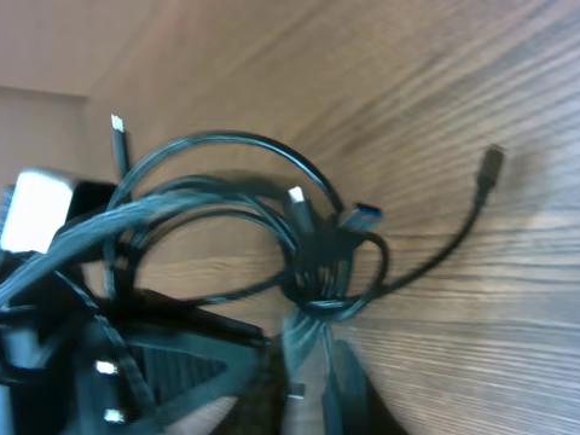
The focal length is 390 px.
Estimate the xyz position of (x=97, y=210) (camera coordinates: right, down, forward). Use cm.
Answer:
(-9.2, -0.3, 19.6)

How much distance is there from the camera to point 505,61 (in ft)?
0.770

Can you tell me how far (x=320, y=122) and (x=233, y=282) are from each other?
0.793 ft

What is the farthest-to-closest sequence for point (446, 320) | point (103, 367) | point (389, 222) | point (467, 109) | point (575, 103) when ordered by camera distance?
point (389, 222) > point (446, 320) > point (467, 109) > point (575, 103) > point (103, 367)

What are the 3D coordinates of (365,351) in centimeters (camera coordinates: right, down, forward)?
(6.8, 12.0, 34.8)

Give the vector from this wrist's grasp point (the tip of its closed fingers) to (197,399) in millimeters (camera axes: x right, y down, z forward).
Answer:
(-47, 46, 81)

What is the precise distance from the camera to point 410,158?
11.58 inches

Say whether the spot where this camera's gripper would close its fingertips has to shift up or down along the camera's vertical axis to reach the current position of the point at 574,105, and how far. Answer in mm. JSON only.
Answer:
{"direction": "up", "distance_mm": 98}

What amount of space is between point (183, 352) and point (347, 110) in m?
0.240

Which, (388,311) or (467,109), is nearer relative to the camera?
(467,109)

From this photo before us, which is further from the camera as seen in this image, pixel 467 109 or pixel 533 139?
pixel 467 109

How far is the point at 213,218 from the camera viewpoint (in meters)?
0.526

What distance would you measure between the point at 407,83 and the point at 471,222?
0.114m

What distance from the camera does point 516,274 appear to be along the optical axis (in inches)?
9.57

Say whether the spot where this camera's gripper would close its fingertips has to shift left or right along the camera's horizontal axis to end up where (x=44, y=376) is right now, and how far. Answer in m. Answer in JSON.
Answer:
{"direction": "left", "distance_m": 0.105}

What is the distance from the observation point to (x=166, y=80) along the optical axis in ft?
1.928

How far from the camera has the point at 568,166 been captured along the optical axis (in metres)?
0.215

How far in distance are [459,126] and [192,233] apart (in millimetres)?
413

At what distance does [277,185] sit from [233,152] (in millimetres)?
87

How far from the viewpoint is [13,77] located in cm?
76.9

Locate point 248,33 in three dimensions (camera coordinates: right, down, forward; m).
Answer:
(-0.045, -0.201, 0.428)

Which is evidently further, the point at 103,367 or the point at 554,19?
the point at 554,19

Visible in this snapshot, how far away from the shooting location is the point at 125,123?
28.79 inches

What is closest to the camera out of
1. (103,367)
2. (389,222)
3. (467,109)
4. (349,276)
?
(103,367)

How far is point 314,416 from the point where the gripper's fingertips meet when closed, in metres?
0.361

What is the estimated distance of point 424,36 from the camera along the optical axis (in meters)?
0.274

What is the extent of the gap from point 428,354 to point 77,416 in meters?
0.237
